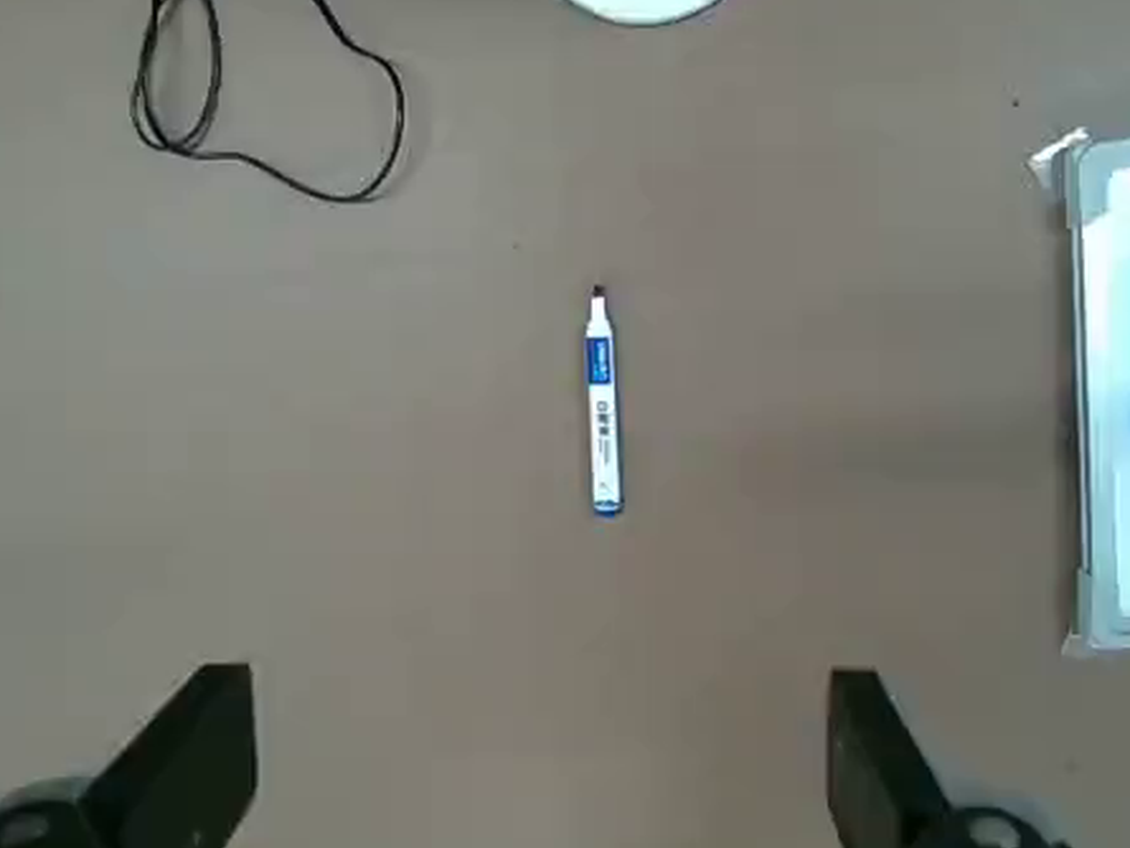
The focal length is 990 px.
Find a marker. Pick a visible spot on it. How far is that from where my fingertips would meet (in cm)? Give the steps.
Where the fingertips would meet: pixel (546, 684), depth ≈ 15.6 cm
Marker: pixel (598, 338), depth ≈ 58.1 cm
Forward = object depth − fingertip depth = 58.1 − 15.6 = 42.5 cm
Right of the fingertips ≈ 0.8 cm
Down from the fingertips ≈ -6.6 cm
Straight-line distance = √(forward² + right² + down²) = √(42.5² + 0.8² + (-6.6)²) = 43.0 cm
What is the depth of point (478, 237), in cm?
58.6
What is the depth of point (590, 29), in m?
0.57
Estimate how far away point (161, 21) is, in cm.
58.3
